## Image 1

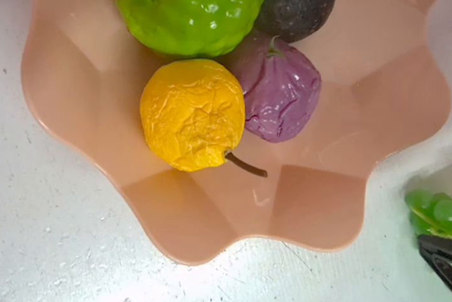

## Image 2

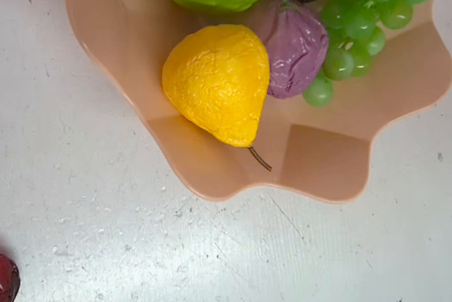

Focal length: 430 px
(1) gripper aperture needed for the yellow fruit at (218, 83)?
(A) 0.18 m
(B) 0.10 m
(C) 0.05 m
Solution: C
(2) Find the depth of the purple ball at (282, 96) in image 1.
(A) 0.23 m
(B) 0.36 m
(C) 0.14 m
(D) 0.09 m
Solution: A
